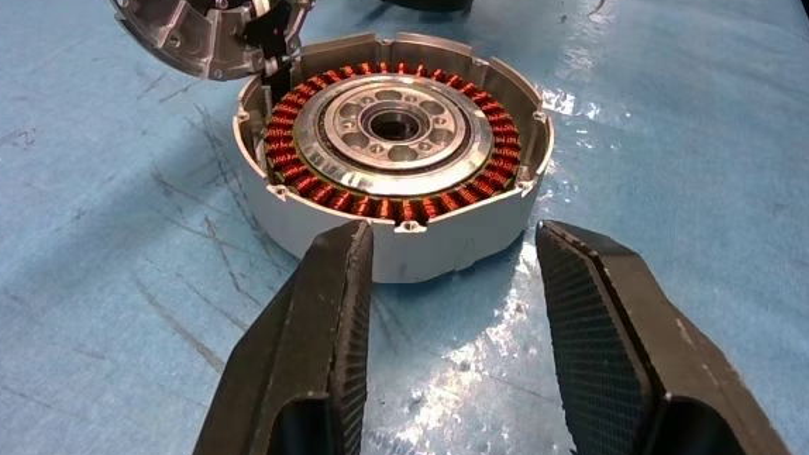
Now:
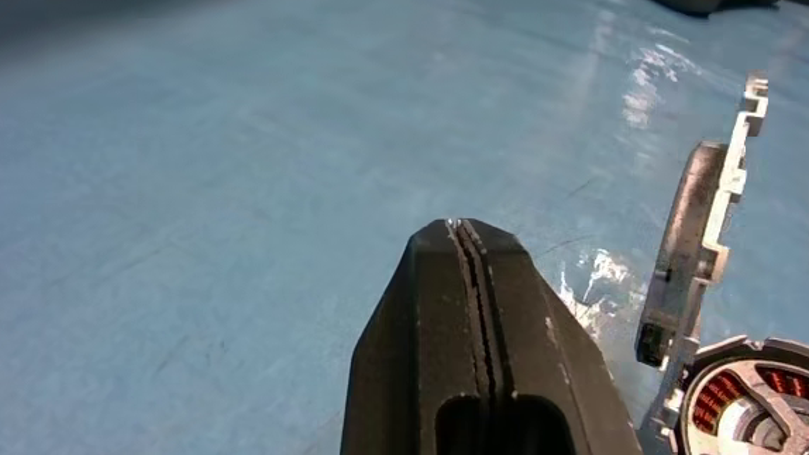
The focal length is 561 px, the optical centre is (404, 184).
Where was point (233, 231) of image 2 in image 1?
out of view
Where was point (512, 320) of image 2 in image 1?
on the gripper
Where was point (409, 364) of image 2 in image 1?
on the gripper
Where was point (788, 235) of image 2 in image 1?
[537, 3]
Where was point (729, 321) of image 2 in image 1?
hidden
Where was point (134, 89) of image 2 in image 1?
out of view
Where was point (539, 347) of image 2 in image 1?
on the gripper
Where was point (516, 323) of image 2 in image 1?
on the gripper
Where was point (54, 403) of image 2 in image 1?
out of view
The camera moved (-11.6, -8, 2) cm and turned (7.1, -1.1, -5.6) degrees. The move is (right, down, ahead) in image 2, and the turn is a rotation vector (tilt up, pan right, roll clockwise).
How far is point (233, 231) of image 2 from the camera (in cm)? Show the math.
Same point in image 1: out of view, so can't triangulate
Depth by eye ≈ 23.5 cm
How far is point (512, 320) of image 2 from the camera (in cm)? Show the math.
Same point in image 1: it moves with the camera, so can't triangulate
Depth by eye ≈ 7.0 cm
